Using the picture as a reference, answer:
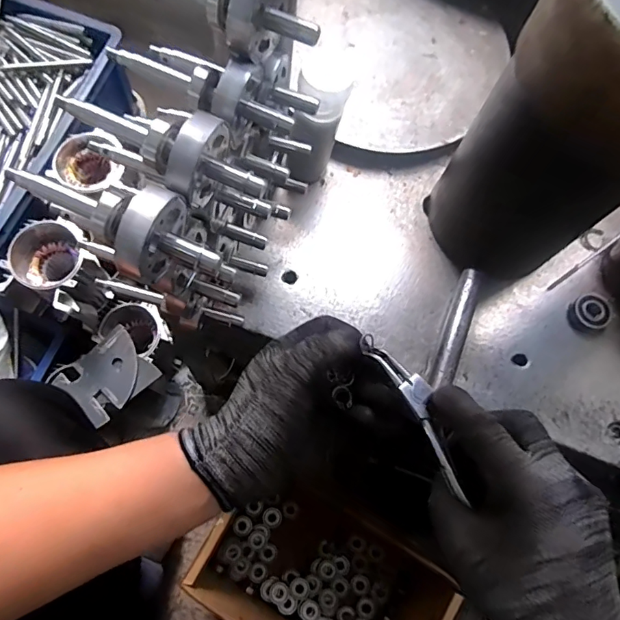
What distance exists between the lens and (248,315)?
44.6 cm

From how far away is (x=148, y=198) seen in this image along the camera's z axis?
0.247 metres

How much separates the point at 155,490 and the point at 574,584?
0.798 ft

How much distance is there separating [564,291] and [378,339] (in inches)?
7.51

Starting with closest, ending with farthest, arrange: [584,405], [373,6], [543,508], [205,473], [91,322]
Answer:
[543,508] < [205,473] < [584,405] < [373,6] < [91,322]

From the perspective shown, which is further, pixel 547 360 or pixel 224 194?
pixel 547 360

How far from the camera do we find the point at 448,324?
1.480ft

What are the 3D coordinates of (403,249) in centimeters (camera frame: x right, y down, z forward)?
(9.0, -5.8, 49.1)

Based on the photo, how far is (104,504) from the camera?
29.6 cm

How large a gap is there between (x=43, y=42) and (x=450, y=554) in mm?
863

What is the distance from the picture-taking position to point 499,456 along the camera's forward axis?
285 millimetres

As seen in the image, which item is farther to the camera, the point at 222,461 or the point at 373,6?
the point at 373,6

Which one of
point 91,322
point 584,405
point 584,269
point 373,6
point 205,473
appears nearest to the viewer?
point 205,473

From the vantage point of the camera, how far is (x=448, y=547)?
28.9 centimetres

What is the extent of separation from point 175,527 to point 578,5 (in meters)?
0.379

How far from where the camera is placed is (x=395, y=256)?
48.9cm

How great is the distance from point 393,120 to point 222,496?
40.4 centimetres

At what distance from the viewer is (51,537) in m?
0.291

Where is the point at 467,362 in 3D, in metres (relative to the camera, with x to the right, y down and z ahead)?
(0.143, 0.049, 0.457)

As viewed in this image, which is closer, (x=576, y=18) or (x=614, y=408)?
(x=576, y=18)

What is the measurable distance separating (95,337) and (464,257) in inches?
21.40

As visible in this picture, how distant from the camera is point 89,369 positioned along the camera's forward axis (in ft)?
2.295

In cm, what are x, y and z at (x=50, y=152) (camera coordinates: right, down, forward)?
(-36.8, -22.2, 67.5)
